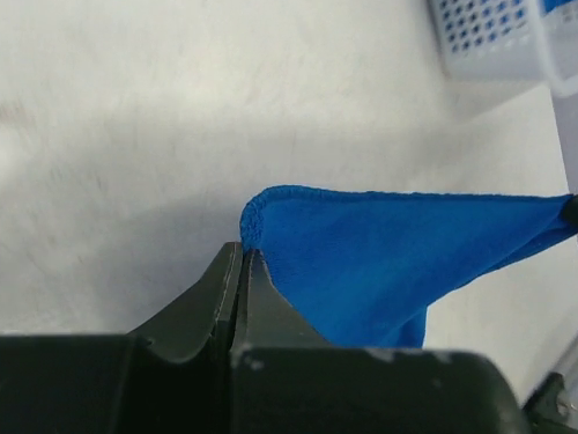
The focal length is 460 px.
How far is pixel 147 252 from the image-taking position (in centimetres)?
25.8

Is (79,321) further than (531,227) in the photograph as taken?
No

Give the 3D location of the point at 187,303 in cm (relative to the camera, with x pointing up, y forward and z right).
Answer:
(-1.8, 9.4, -2.1)

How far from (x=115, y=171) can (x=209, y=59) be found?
96 mm

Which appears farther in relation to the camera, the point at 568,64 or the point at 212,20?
the point at 568,64

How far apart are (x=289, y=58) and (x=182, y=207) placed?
136 millimetres

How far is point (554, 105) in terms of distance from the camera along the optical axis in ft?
2.202

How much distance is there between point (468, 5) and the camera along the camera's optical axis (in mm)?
401

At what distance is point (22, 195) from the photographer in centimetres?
21.6

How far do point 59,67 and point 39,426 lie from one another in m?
0.241

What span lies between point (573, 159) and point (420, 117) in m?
0.390

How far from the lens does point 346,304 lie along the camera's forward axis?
21.4 centimetres

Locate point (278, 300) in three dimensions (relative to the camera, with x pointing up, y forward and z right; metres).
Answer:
(-0.018, 0.097, -0.002)

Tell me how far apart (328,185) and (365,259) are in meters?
0.141

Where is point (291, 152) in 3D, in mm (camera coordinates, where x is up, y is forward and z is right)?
(46, 326, 2)

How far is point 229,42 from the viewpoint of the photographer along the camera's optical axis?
292 mm

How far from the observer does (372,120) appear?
38.0 centimetres

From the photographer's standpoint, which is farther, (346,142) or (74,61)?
(346,142)

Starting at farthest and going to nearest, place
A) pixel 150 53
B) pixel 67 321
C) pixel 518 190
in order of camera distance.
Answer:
pixel 518 190
pixel 150 53
pixel 67 321

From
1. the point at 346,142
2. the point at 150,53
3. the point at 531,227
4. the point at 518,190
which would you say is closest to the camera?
the point at 150,53

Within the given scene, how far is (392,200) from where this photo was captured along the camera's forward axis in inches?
8.71

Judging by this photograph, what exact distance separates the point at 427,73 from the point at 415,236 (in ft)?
0.826

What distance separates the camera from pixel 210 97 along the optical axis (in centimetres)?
28.4
